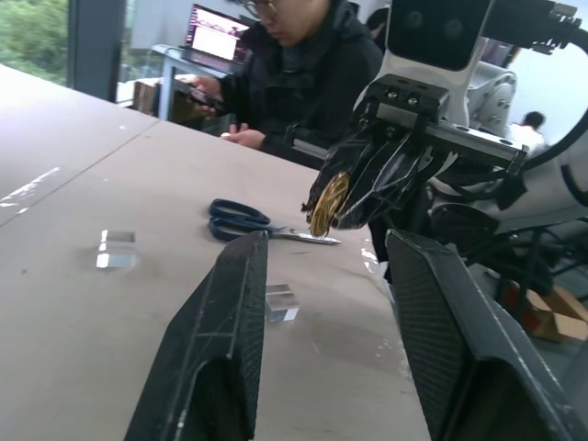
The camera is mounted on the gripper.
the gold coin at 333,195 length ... 28 mm.
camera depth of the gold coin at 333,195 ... 144 mm.
